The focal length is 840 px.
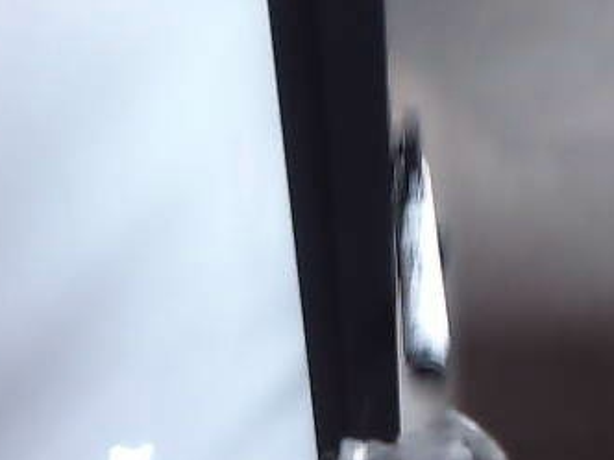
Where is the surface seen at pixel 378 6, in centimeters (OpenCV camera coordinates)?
(2.1, -6.7, 24.6)

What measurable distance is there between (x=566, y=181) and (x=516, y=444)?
74.1cm

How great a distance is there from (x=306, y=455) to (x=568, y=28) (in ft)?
7.808

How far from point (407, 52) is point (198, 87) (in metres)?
2.246

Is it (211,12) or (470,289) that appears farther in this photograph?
(470,289)

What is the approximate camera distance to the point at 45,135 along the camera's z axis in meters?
0.297

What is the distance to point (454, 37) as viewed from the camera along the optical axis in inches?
99.02

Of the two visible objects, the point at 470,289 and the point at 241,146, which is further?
the point at 470,289

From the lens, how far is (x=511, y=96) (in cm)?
218.2

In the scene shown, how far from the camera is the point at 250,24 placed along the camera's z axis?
269 mm

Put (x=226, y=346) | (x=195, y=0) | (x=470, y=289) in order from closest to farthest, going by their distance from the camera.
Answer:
1. (x=195, y=0)
2. (x=226, y=346)
3. (x=470, y=289)

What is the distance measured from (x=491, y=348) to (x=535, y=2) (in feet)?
5.307

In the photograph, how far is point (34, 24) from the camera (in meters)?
0.273

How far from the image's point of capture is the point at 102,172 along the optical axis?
0.305 meters

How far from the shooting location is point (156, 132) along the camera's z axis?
0.295 metres

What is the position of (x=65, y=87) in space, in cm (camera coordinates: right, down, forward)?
(-7.8, -4.7, 28.6)

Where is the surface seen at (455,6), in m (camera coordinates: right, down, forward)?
(0.490, -0.744, 2.716)

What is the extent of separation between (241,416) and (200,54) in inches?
6.71

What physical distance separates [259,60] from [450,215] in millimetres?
1543

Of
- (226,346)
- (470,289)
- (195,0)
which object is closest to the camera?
(195,0)

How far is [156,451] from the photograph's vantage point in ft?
1.289

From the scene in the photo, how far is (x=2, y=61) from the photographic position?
0.923 ft

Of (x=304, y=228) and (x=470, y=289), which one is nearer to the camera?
(x=304, y=228)
